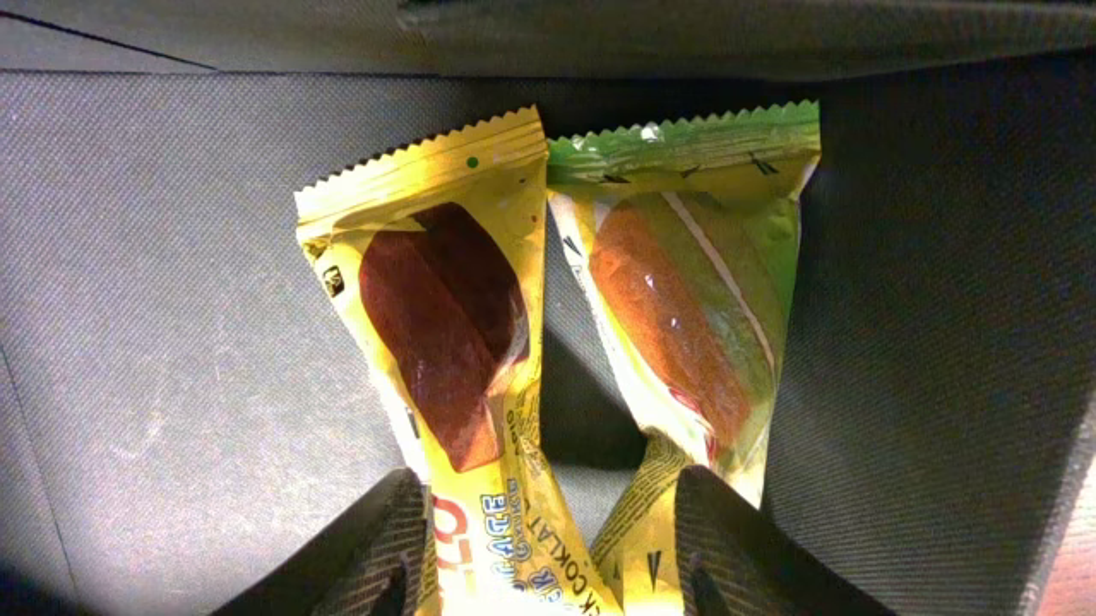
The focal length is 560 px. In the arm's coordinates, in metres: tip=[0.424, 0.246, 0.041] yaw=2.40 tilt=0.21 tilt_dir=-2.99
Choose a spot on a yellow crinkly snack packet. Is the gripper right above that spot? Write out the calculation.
Yellow crinkly snack packet: at (420, 230)
Going straight down, the gripper lands at: (536, 485)
Offset right in the picture: about -0.019 m
Offset up in the picture: about 0.045 m
Picture right, in the arm's axes = (cos(yaw), sin(yaw)) = (cos(2.40), sin(2.40)) = (-0.737, 0.675)
Picture up, in the arm's axes = (-sin(yaw), cos(yaw)) = (-0.675, -0.737)
Move = offset right * picture right + offset up * picture up = -0.019 * (-0.737, 0.675) + 0.045 * (-0.675, -0.737) = (-0.016, -0.046) m
Goal = tip + move = (0.424, 0.246) + (-0.016, -0.046) = (0.408, 0.200) m
Distance to move = sqrt((-0.016)^2 + (-0.046)^2) = 0.049 m
Lined up (within 0.02 m)? 0.049 >= 0.02, so no
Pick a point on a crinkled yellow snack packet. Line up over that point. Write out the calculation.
Crinkled yellow snack packet: at (672, 190)
Going straight down, the gripper lands at: (536, 485)
Offset right in the picture: about 0.028 m
Offset up in the picture: about 0.053 m
Picture right, in the arm's axes = (cos(yaw), sin(yaw)) = (cos(2.40), sin(2.40)) = (-0.737, 0.675)
Picture up, in the arm's axes = (-sin(yaw), cos(yaw)) = (-0.675, -0.737)
Move = offset right * picture right + offset up * picture up = 0.028 * (-0.737, 0.675) + 0.053 * (-0.675, -0.737) = (-0.056, -0.020) m
Goal = tip + move = (0.424, 0.246) + (-0.056, -0.020) = (0.368, 0.226) m
Distance to move = sqrt((-0.056)^2 + (-0.020)^2) = 0.059 m
Lined up before the move (within 0.02 m)? 0.059 >= 0.02, so no
